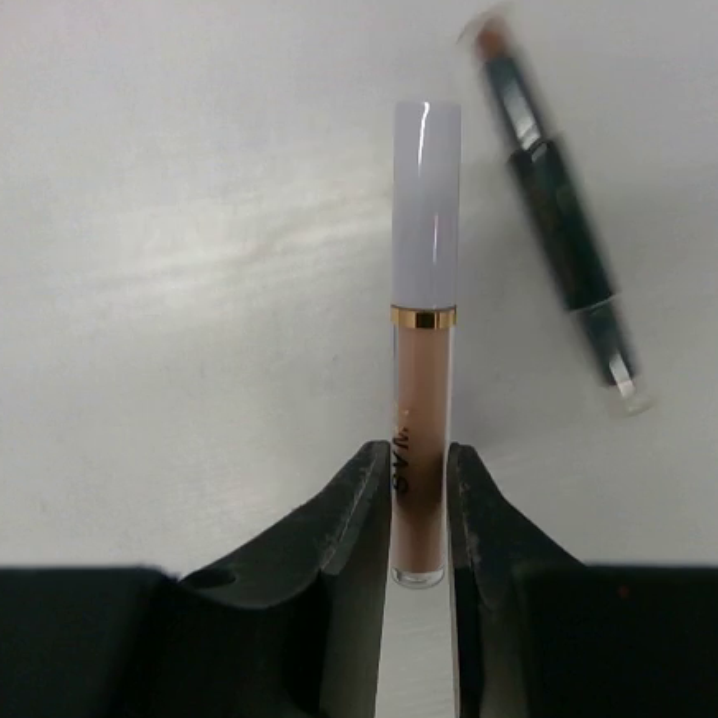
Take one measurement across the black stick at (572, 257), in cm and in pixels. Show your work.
True span ≈ 12.7 cm
Opposite edges: (482, 15), (631, 412)
Span in the image = √((631 - 482)² + (412 - 15)²) = 424 px
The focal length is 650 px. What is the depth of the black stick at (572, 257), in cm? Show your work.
Depth = focal length · true span / span in the image = 650 · 12.7 / 424 = 19.5 cm
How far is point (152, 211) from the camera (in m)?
0.187
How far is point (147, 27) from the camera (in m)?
0.177
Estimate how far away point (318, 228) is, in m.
0.191
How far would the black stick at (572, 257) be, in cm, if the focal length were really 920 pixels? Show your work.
Depth = focal length · true span / span in the image = 920 · 12.7 / 424 = 27.6 cm
